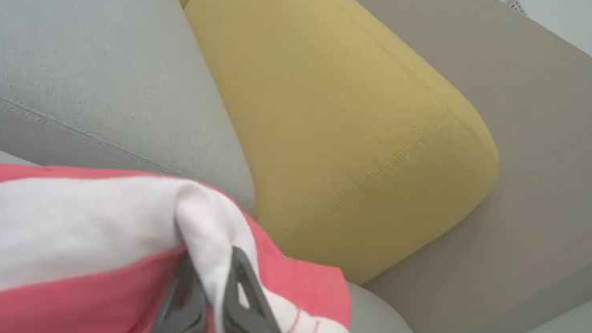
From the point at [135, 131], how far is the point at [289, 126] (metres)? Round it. Approximately 0.35 metres.
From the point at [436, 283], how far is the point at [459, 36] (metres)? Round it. Approximately 0.58 metres.
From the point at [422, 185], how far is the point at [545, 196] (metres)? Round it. Approximately 0.26 metres.
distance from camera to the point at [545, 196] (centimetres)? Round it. The depth is 79 centimetres.
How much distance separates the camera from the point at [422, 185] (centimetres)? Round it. Close to 69 centimetres.
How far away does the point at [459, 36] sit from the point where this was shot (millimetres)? Somewhere near 1050 millimetres.
